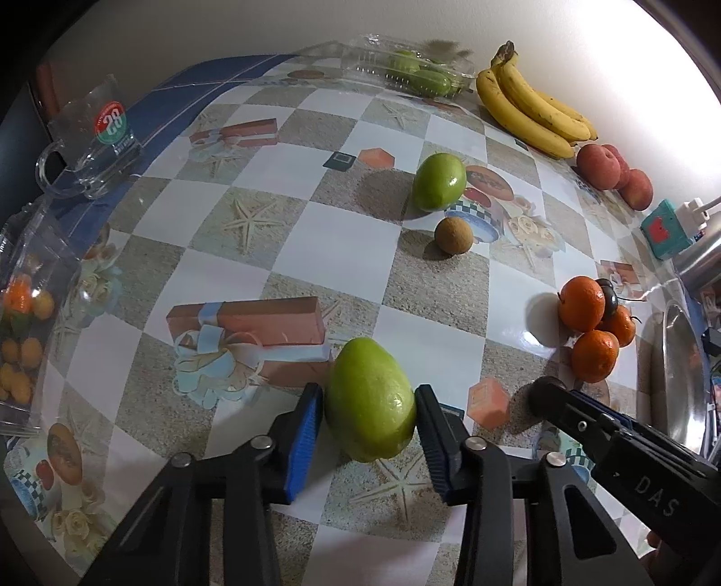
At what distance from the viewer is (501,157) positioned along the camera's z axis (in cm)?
23.2

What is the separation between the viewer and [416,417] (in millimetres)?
107

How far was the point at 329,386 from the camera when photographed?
0.365 feet

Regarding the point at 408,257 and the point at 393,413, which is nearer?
the point at 393,413

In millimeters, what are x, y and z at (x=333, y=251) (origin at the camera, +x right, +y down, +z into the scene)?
(-19, -40, 163)

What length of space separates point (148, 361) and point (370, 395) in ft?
0.422

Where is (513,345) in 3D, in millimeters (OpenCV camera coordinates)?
(93, 18, 156)

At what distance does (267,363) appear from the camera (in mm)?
133

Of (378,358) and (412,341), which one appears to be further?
(412,341)

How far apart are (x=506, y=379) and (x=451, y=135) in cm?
24.0

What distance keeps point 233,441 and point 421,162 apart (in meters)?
0.244

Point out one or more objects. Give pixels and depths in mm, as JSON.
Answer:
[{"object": "counter", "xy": [288, 235], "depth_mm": 163}, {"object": "large green fruit", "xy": [370, 398], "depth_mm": 101}, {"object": "small brown fruit", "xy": [454, 235], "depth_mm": 156}]

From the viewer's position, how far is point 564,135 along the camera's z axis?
23.9cm

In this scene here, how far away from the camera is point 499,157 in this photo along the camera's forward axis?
23.1cm

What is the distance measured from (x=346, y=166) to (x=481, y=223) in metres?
0.114

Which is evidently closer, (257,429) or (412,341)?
(257,429)

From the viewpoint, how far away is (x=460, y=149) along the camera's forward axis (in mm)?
224

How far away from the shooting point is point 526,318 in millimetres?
165
